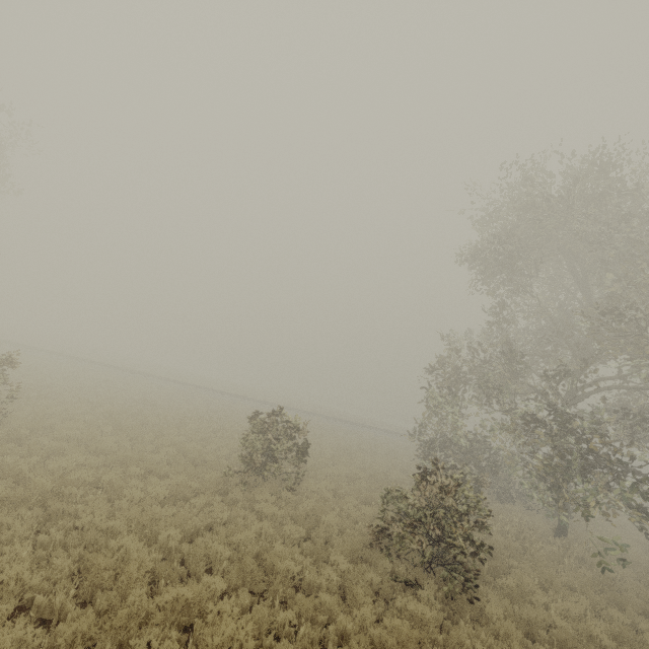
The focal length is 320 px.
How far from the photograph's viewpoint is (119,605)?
5.50 m

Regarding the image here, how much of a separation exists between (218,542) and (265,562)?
1.59 m

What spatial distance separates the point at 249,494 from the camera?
36.8 feet

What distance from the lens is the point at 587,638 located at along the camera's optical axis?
7.88m

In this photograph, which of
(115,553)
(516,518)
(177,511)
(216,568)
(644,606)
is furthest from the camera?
(516,518)

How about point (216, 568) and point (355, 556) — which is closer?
point (216, 568)

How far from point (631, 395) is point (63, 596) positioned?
24134 millimetres

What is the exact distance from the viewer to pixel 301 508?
1130cm

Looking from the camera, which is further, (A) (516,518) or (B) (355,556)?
(A) (516,518)

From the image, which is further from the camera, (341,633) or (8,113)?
(8,113)

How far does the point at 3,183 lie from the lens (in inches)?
953

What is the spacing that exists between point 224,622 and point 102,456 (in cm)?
907

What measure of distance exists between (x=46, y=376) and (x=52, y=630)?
22.3 metres

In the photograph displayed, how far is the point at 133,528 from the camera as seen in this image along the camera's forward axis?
7539 mm

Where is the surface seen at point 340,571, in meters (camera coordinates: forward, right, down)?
(8.28, 0.40, 6.30)

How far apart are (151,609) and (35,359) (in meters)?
33.8

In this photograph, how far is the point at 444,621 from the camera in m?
7.42

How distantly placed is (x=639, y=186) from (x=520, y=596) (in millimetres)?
15808

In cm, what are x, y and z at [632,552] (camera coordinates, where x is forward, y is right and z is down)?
(1527, 1448, 1071)

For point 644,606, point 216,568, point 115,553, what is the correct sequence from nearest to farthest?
point 115,553, point 216,568, point 644,606

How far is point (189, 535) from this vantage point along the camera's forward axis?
330 inches

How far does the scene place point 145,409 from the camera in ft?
70.3
